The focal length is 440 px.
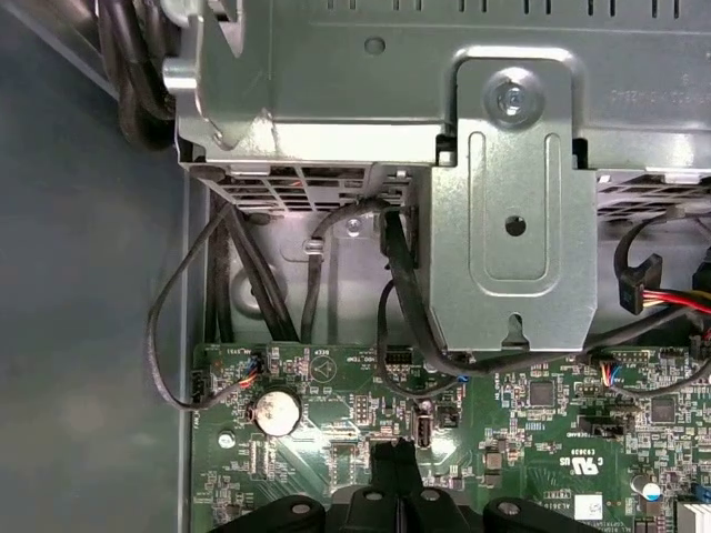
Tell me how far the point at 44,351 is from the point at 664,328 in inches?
10.16

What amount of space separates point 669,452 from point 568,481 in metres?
0.050

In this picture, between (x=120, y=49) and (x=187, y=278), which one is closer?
(x=120, y=49)

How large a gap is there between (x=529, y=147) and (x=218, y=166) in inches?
3.57

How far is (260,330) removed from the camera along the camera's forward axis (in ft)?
0.721

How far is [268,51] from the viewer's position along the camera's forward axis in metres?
0.124

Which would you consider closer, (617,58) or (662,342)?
(617,58)

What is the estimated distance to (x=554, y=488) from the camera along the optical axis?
20.4 cm

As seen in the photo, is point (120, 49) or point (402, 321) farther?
point (402, 321)

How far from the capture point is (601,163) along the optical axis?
0.129 metres

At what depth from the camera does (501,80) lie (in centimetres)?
12.5

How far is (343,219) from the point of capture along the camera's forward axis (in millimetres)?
216

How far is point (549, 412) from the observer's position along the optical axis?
0.673ft

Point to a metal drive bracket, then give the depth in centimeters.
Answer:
(512,211), 12.5 centimeters

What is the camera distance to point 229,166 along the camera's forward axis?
0.428 feet

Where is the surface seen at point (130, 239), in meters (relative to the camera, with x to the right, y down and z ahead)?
(-0.077, -0.012, 0.152)

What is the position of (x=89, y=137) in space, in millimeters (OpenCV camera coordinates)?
(-78, -40, 129)

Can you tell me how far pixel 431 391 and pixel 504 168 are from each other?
0.115m
